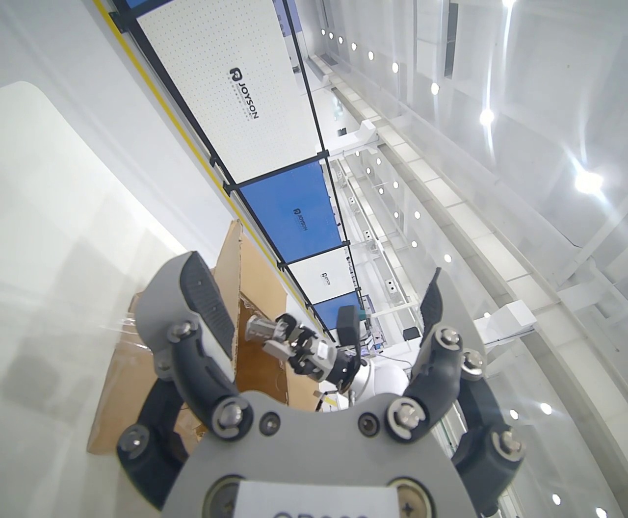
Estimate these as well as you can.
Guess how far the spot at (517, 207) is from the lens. 13.9 feet
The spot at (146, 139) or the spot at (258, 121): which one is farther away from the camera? The spot at (258, 121)
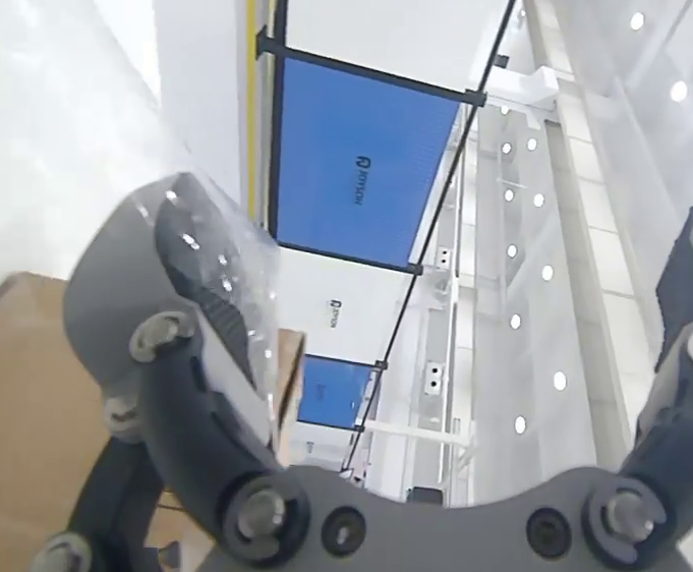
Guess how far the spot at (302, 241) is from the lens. 11.3 feet
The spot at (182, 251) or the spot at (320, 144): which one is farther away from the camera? The spot at (320, 144)
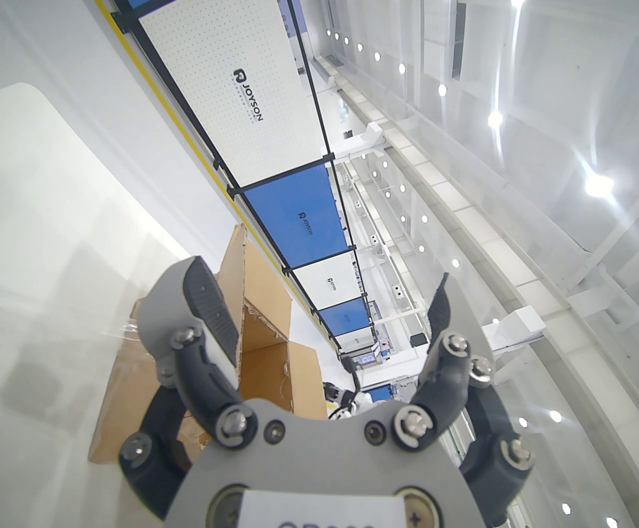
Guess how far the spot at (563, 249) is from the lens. 12.3 feet
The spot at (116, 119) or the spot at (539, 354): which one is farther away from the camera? The spot at (539, 354)
